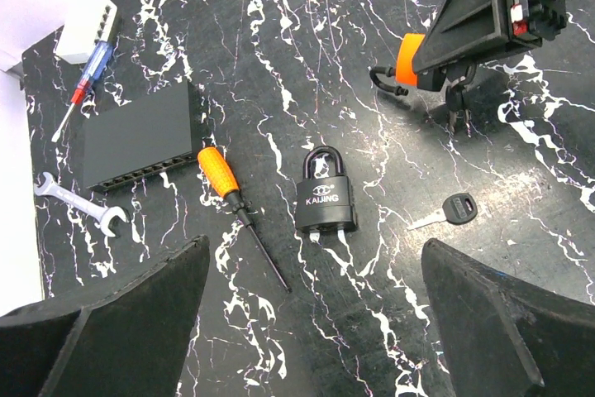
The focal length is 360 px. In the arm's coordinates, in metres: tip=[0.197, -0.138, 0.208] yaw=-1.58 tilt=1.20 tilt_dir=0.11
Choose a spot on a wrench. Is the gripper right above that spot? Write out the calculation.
Wrench: pixel (103, 214)
Going straight down, the gripper lands at: (380, 281)
Gap right in the picture: about -0.335 m
Gap up in the picture: about 0.087 m
Picture right, in the arm's axes = (cos(yaw), sin(yaw)) = (cos(-1.58), sin(-1.58)) = (-0.009, -1.000)
Picture up, in the arm's axes = (-sin(yaw), cos(yaw)) = (1.000, -0.009)
Move = gap right * picture right + gap up * picture up = -0.335 * (-0.009, -1.000) + 0.087 * (1.000, -0.009) = (0.090, 0.334) m
Goal = tip + move = (0.197, -0.138) + (0.090, 0.334) = (0.287, 0.196) m
Length of the move = sqrt(0.090^2 + 0.334^2) = 0.346 m
Lined up (within 0.02 m)? 0.346 >= 0.02, so no
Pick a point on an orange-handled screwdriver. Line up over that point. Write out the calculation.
Orange-handled screwdriver: pixel (213, 165)
Going straight down, the gripper lands at: (380, 281)
Gap right in the picture: about -0.169 m
Gap up in the picture: about 0.124 m
Picture right, in the arm's axes = (cos(yaw), sin(yaw)) = (cos(-1.58), sin(-1.58)) = (-0.009, -1.000)
Picture up, in the arm's axes = (-sin(yaw), cos(yaw)) = (1.000, -0.009)
Move = gap right * picture right + gap up * picture up = -0.169 * (-0.009, -1.000) + 0.124 * (1.000, -0.009) = (0.126, 0.168) m
Goal = tip + move = (0.197, -0.138) + (0.126, 0.168) = (0.323, 0.030) m
Length of the move = sqrt(0.126^2 + 0.168^2) = 0.210 m
Lined up before the move (within 0.02 m)? 0.210 >= 0.02, so no
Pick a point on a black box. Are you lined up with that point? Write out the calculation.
Black box: pixel (145, 136)
Going straight down, the gripper lands at: (380, 281)
Gap right in the picture: about -0.269 m
Gap up in the picture: about 0.175 m
Picture right, in the arm's axes = (cos(yaw), sin(yaw)) = (cos(-1.58), sin(-1.58)) = (-0.009, -1.000)
Picture up, in the arm's axes = (-sin(yaw), cos(yaw)) = (1.000, -0.009)
Move = gap right * picture right + gap up * picture up = -0.269 * (-0.009, -1.000) + 0.175 * (1.000, -0.009) = (0.177, 0.267) m
Goal = tip + move = (0.197, -0.138) + (0.177, 0.267) = (0.374, 0.129) m
Length of the move = sqrt(0.177^2 + 0.267^2) = 0.320 m
Lined up (within 0.02 m)? 0.320 >= 0.02, so no
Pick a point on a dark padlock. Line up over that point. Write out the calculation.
Dark padlock: pixel (325, 211)
Going straight down, the gripper lands at: (380, 281)
Gap right in the picture: about -0.044 m
Gap up in the picture: about 0.063 m
Picture right, in the arm's axes = (cos(yaw), sin(yaw)) = (cos(-1.58), sin(-1.58)) = (-0.009, -1.000)
Picture up, in the arm's axes = (-sin(yaw), cos(yaw)) = (1.000, -0.009)
Move = gap right * picture right + gap up * picture up = -0.044 * (-0.009, -1.000) + 0.063 * (1.000, -0.009) = (0.063, 0.043) m
Goal = tip + move = (0.197, -0.138) + (0.063, 0.043) = (0.260, -0.095) m
Length of the move = sqrt(0.063^2 + 0.043^2) = 0.076 m
Lined up before the move (within 0.02 m)? 0.076 >= 0.02, so no
